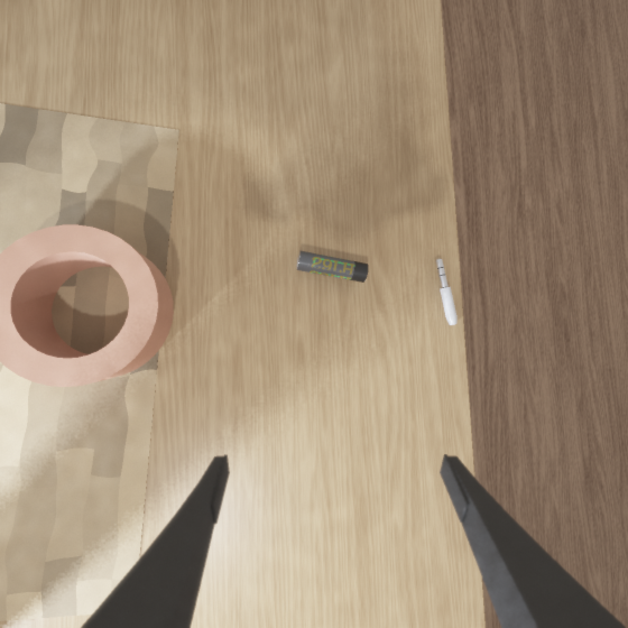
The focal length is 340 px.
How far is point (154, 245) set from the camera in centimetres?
29.8

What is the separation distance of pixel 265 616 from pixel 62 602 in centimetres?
16.1

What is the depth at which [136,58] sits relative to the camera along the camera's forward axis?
1.014ft

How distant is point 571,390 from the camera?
138.1 cm

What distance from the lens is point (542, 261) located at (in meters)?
1.407

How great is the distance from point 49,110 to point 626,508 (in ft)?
6.885

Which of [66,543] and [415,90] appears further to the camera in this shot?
[415,90]

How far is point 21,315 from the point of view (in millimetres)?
243

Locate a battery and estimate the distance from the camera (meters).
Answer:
(332,266), 0.306 meters

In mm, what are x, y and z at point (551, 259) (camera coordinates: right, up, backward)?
(996, 228, -1415)

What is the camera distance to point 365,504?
312 millimetres

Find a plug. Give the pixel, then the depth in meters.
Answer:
(446,294), 0.332 meters

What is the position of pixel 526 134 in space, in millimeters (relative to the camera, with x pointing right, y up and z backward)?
(911, 772, -1445)

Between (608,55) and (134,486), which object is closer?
(134,486)

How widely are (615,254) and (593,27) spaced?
3.490ft

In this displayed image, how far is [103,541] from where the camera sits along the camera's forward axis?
10.74 inches

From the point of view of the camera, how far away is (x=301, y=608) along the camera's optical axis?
295 millimetres

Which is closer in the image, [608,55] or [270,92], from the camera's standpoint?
[270,92]

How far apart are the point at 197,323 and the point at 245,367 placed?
57 millimetres
